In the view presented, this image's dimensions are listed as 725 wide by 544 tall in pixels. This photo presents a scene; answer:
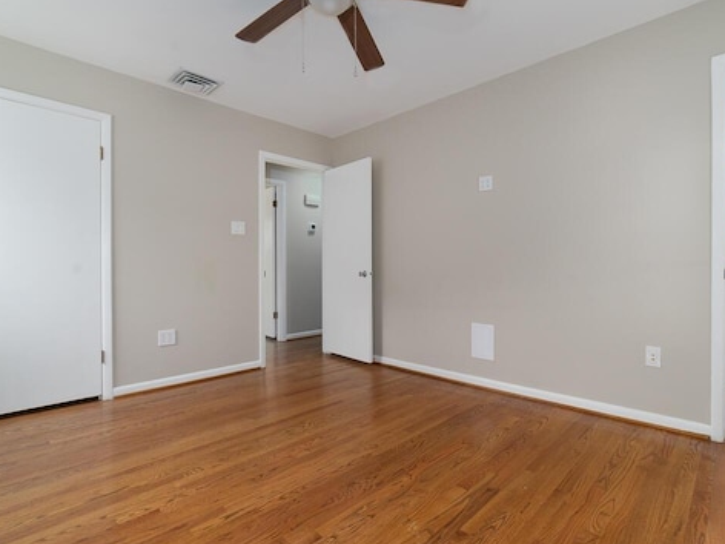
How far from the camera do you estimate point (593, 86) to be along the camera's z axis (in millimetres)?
2381

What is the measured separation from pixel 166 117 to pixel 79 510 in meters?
2.86

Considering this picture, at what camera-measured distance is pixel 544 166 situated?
2.62 metres

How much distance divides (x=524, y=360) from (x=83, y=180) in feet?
11.6

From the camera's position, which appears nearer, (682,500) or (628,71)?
(682,500)

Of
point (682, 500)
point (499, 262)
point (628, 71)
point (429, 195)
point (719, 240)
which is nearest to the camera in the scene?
point (682, 500)

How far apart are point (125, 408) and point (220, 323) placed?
3.26ft

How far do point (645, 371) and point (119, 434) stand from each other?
3.23 metres

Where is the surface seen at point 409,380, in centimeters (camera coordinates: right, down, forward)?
(44, 97, 328)

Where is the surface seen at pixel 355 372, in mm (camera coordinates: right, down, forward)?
(-43, 962, 3577)

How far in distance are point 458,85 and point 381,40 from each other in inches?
34.3

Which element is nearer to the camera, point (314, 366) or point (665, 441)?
point (665, 441)

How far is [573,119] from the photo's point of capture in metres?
2.48

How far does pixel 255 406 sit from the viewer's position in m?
2.77

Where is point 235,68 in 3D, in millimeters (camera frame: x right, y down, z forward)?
(-936, -1543, 2972)

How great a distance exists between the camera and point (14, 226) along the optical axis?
2739 mm

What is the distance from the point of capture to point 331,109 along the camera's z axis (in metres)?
3.66

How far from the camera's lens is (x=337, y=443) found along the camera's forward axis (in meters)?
2.11

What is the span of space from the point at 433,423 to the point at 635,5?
276 centimetres

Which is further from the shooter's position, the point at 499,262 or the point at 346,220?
the point at 346,220

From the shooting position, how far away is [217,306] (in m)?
3.60

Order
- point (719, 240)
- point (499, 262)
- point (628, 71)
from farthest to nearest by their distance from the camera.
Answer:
point (499, 262) → point (628, 71) → point (719, 240)

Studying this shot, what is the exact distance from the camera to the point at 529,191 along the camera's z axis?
271cm
